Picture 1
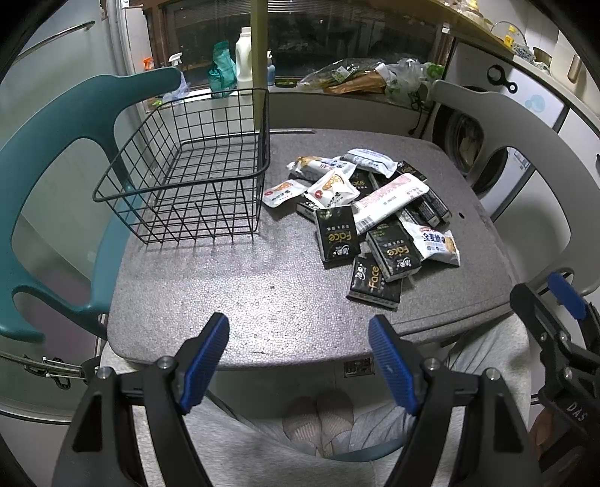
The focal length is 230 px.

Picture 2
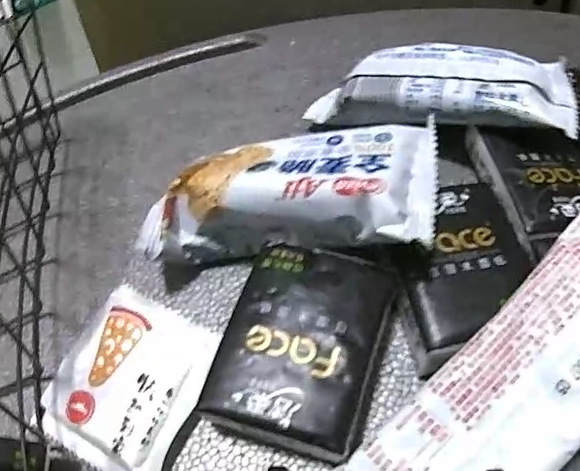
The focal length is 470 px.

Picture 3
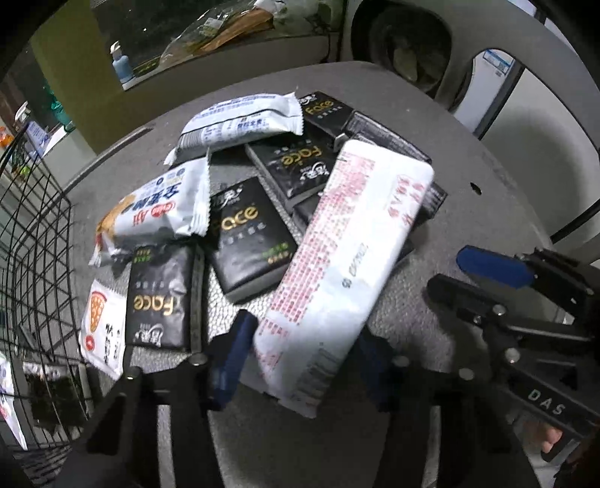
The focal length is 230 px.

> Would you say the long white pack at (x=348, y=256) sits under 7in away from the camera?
Yes.
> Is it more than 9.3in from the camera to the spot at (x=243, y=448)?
No.
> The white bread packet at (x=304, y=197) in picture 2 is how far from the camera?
Approximately 5.8in.
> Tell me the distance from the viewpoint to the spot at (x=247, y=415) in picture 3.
Approximately 4.2in.
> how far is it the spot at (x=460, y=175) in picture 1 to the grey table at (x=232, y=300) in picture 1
Approximately 22.0in.
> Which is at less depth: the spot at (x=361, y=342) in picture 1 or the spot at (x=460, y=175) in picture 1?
The spot at (x=361, y=342) in picture 1.
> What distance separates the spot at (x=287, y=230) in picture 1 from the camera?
Approximately 12.4in.
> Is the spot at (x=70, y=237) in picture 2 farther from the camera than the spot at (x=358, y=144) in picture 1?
No.
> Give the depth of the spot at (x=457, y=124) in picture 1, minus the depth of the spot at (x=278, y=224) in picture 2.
21.2in.
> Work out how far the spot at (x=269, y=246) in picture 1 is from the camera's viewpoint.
Approximately 11.8in.
